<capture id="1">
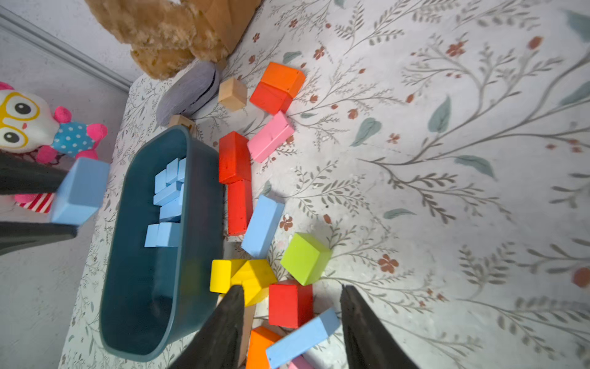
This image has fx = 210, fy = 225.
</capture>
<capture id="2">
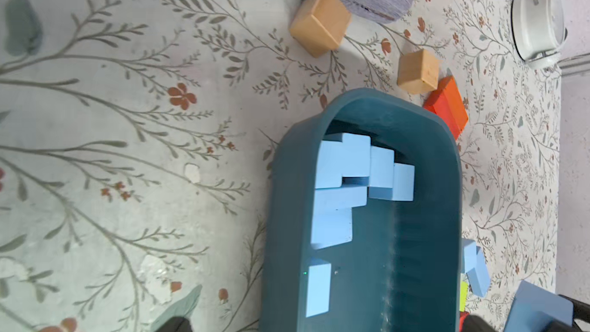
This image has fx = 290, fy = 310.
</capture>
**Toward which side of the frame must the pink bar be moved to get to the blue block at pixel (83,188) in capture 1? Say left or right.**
left

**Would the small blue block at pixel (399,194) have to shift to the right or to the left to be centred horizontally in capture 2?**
left

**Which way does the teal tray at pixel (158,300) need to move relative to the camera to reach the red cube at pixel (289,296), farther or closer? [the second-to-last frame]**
closer

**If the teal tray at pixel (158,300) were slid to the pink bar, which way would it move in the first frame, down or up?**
up

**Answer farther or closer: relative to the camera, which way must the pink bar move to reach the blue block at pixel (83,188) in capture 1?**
closer

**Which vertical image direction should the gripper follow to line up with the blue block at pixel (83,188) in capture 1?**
up

